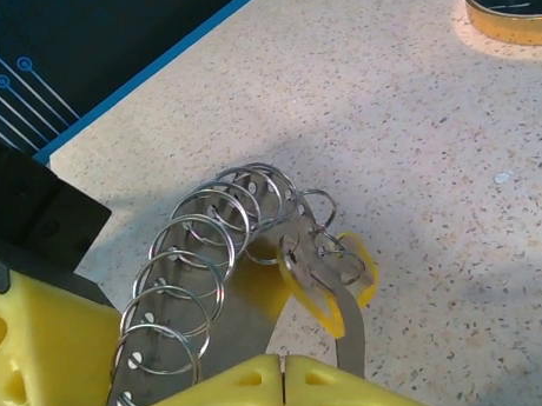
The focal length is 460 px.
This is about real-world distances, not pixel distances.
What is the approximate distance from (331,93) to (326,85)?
15 mm

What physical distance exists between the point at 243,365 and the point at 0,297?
0.192 feet

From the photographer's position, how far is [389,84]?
0.346m

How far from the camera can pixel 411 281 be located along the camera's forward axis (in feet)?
0.761

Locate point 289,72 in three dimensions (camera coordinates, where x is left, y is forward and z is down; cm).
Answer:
(-1.7, 43.0, -12.1)

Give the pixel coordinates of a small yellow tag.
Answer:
[316,298]

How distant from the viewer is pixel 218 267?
0.125 metres

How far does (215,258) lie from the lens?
0.127 meters

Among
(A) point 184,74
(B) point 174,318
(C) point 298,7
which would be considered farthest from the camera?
(A) point 184,74

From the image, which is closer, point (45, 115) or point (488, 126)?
point (488, 126)

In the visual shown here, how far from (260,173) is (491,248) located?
0.464 feet

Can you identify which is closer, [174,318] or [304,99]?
[174,318]

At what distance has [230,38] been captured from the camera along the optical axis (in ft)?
1.805

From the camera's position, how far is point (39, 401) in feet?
0.303

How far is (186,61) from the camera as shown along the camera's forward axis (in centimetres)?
57.0

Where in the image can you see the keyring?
(202,265)

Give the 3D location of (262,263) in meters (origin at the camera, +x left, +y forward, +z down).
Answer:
(0.003, 0.135, 0.018)

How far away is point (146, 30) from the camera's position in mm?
638

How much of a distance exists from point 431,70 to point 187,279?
276 millimetres
